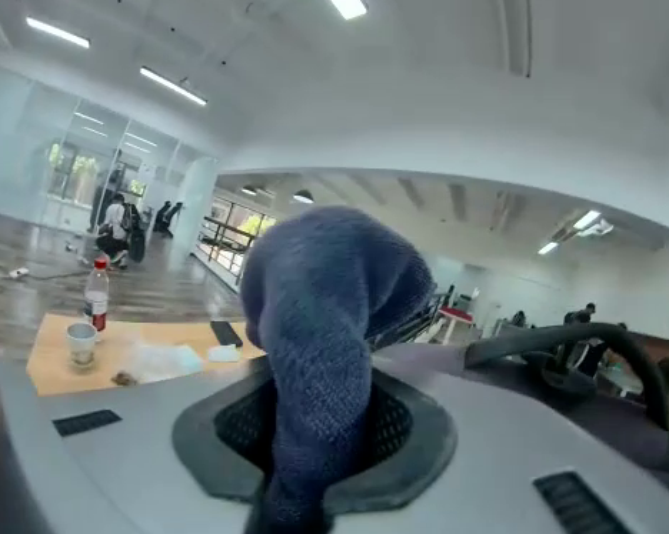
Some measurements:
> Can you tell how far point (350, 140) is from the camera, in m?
Approximately 2.314 metres.
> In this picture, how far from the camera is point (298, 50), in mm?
Approximately 2029 millimetres.
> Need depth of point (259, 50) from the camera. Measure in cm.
Approximately 207.0 centimetres.
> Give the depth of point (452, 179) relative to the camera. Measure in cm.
Approximately 178.7 centimetres.
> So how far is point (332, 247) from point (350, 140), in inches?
Approximately 106.5 inches.
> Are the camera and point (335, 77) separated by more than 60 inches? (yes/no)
Yes.
